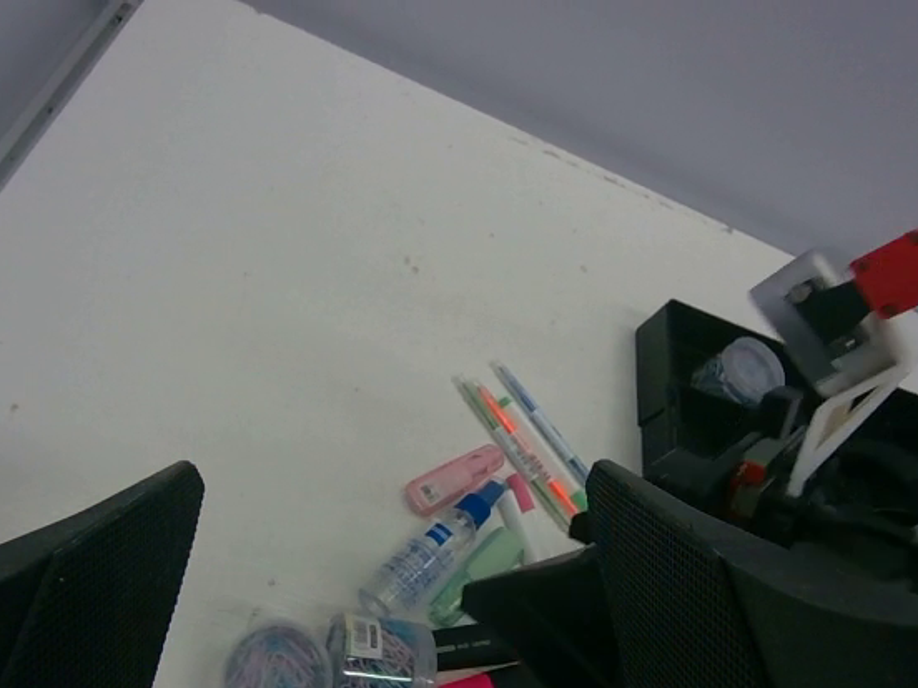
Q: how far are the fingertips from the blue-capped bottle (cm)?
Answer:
roughly 27.9 centimetres
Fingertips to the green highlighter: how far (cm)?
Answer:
roughly 32.4 centimetres
